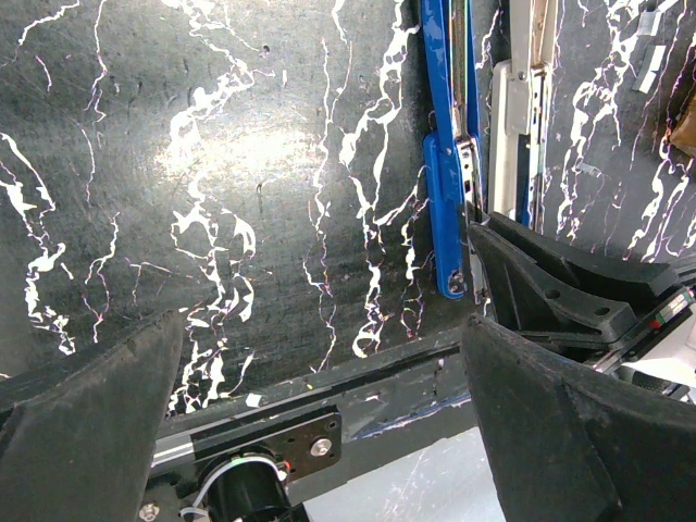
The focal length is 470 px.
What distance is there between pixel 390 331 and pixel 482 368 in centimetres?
28.2

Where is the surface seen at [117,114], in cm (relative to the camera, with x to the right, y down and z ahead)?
(-12.1, -7.7, 24.1)

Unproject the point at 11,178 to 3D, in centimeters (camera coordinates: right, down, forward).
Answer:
(-17.2, -4.2, 23.0)

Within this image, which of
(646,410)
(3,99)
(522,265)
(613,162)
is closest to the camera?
(646,410)

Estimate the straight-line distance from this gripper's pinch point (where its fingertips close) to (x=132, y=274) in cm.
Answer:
18.1

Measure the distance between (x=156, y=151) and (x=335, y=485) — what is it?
37.3 cm

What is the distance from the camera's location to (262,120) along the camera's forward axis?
0.28m

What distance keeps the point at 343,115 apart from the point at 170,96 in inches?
4.19

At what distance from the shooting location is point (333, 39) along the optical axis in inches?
10.93

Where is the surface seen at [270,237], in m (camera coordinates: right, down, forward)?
(-0.053, -0.016, 0.316)

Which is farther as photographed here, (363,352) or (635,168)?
(635,168)

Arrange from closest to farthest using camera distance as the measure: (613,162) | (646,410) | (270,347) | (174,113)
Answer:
(646,410)
(174,113)
(270,347)
(613,162)

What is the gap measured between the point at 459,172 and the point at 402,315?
5.47 inches

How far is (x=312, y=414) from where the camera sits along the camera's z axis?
0.42 metres

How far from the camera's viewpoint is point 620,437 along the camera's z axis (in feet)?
0.23

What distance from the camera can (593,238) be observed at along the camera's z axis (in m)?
0.49

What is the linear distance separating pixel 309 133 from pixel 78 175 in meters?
0.14

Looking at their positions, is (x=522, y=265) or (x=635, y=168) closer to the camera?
(x=522, y=265)

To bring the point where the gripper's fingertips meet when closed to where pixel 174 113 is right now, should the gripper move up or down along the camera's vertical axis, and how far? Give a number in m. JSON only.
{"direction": "up", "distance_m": 0.100}

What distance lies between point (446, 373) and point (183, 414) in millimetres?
261

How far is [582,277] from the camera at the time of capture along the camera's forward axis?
0.29 meters

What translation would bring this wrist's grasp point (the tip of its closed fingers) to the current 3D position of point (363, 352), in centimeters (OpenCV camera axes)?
(2.3, 6.1, 26.0)

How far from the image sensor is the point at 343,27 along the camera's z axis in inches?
10.91

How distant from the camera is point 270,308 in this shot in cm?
34.2

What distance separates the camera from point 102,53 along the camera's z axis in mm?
226

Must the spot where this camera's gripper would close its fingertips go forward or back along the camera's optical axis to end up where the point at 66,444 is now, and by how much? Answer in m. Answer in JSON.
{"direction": "back", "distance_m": 0.066}

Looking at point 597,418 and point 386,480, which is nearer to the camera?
point 597,418
